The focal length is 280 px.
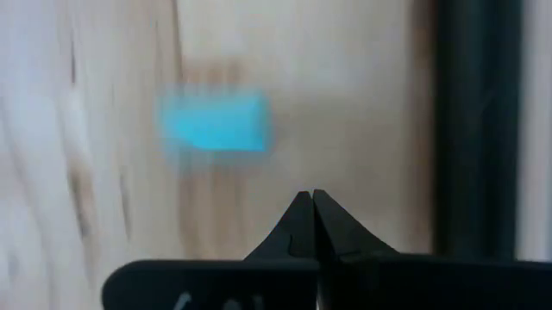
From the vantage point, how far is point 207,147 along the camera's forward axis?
0.397 ft

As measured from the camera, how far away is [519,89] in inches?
4.32

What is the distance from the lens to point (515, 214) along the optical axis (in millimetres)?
115

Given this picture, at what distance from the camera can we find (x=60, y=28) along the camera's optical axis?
0.119m

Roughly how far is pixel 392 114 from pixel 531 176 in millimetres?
63

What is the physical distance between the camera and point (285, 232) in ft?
0.232

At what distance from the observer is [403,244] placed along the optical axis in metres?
0.121

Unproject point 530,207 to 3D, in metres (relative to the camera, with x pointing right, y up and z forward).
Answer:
(0.106, -0.022, 0.116)

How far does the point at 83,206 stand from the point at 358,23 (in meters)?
0.145

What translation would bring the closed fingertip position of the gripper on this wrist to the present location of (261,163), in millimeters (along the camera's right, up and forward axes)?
(-17, 16, 12)

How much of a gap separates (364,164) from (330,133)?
0.063 ft

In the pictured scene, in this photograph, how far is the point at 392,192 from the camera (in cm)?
11.9

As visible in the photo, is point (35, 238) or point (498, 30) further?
point (35, 238)

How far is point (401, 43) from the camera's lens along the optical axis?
0.113 metres

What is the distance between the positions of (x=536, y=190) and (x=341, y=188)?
0.263ft

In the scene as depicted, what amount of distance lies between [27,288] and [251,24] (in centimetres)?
16.1

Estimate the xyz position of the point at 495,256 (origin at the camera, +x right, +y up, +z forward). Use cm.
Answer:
(9.1, -4.2, 11.6)

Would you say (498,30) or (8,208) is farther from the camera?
(8,208)

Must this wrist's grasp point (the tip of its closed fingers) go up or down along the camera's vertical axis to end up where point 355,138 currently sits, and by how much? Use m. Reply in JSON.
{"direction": "up", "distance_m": 0.026}

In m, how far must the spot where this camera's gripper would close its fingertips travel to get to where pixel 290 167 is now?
0.018

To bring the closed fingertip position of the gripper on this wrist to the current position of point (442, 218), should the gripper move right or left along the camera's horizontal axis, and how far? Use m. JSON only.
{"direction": "right", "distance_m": 0.059}

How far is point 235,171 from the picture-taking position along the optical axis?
12.2 cm

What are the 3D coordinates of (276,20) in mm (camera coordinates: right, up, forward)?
(0, 56, 115)

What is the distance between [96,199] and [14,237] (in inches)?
1.78
